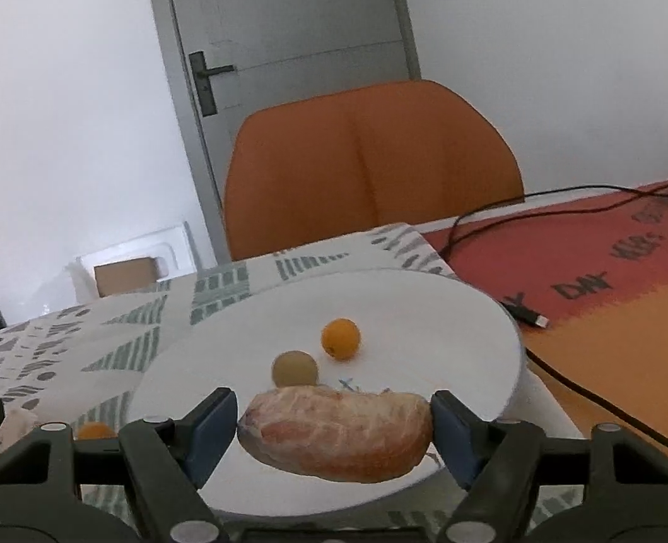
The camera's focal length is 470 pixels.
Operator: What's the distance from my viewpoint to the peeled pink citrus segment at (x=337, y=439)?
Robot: 10.9 cm
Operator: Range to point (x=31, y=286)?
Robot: 165.0 cm
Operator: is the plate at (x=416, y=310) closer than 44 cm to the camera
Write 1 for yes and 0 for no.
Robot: 1
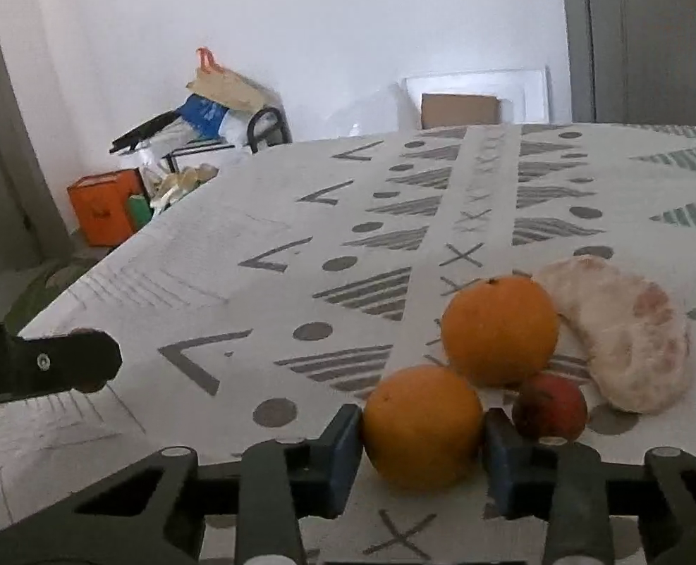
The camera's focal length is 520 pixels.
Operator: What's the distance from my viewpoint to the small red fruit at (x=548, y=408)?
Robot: 14.3 cm
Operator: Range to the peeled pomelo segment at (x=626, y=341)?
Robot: 17.0 cm
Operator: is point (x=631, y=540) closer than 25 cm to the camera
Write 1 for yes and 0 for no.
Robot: 1
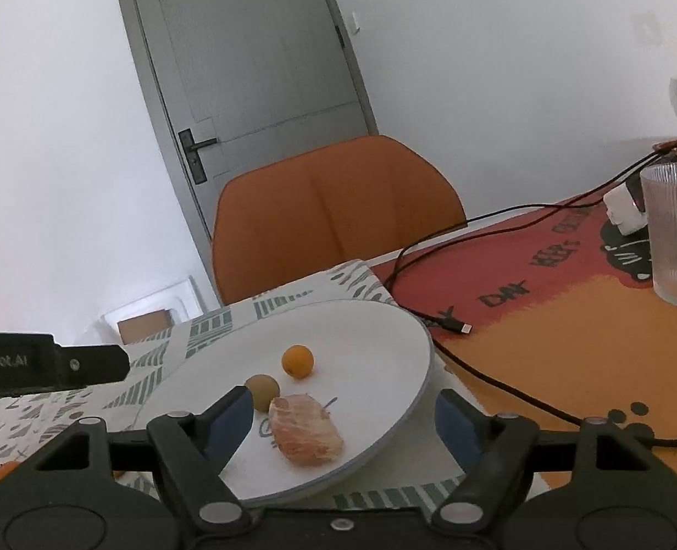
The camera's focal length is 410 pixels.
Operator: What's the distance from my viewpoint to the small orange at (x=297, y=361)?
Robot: 30.2 cm
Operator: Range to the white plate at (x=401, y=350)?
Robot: 26.1 cm
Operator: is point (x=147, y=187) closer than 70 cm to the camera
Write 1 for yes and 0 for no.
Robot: 0
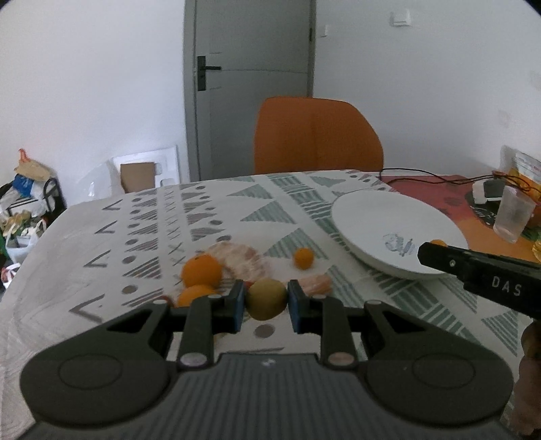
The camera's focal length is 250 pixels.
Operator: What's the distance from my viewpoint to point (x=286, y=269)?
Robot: 28.6 cm
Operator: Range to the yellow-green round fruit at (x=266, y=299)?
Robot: 13.3 cm
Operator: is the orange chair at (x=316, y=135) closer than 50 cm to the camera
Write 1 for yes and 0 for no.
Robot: 0
